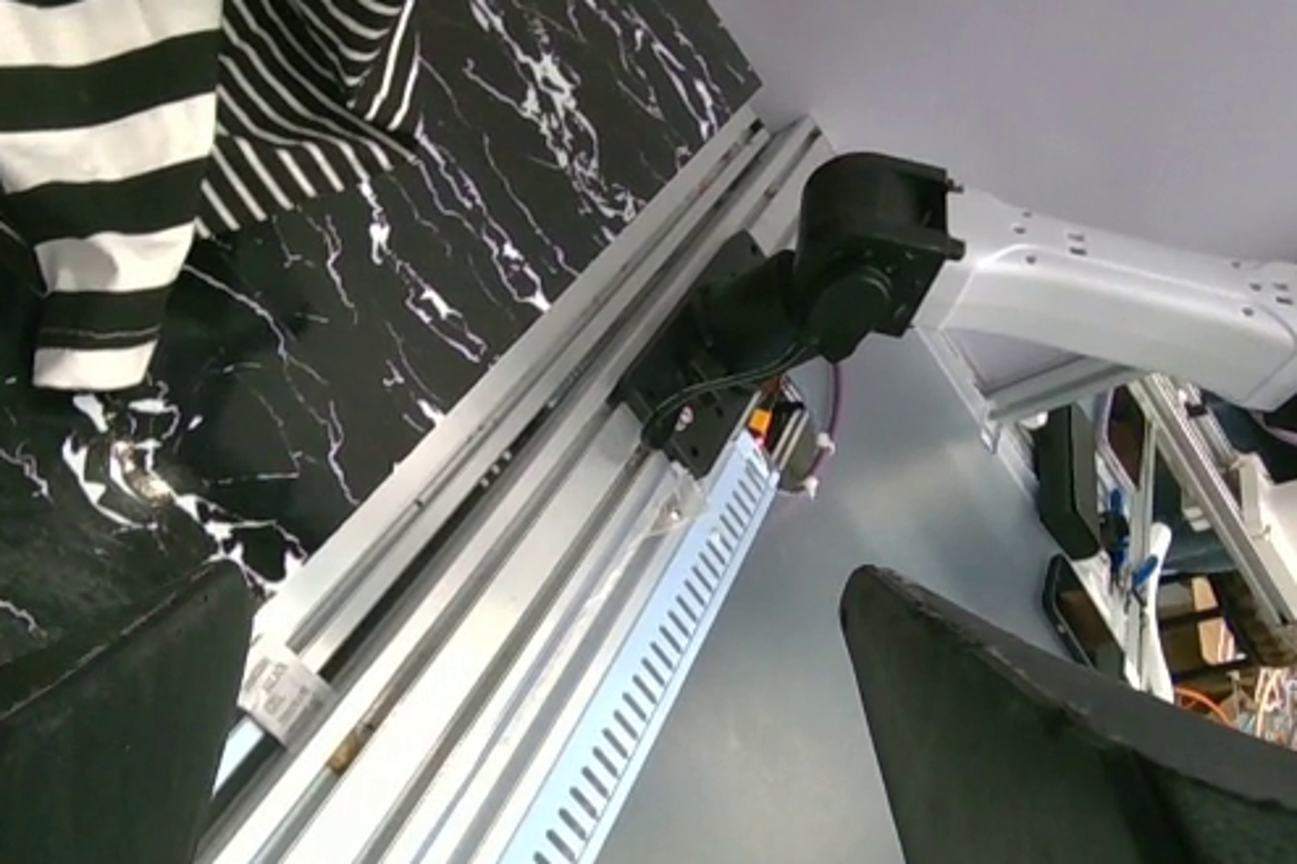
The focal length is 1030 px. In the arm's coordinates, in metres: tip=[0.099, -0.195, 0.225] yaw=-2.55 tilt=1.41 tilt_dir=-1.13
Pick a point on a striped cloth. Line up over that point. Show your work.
Striped cloth: at (116, 30)
Going straight down, the gripper lands at: (46, 771)
Error right in the image: about -0.053 m (measured parallel to the ground, though from here the point appears right of the landing spot)
Error up in the image: about 0.188 m
Image right, in the arm's axes = (cos(yaw), sin(yaw)) = (cos(-2.55), sin(-2.55)) = (-0.830, -0.558)
Image up, in the arm's axes = (-sin(yaw), cos(yaw)) = (0.558, -0.830)
Move = error right * image right + error up * image up = -0.053 * (-0.830, -0.558) + 0.188 * (0.558, -0.830) = (0.149, -0.126) m
New position = tip + move = (0.099, -0.195) + (0.149, -0.126) = (0.248, -0.321) m
Distance to move = sqrt(0.149^2 + (-0.126)^2) = 0.195 m
Already lined up (within 0.02 m)? 0.195 >= 0.02, so no
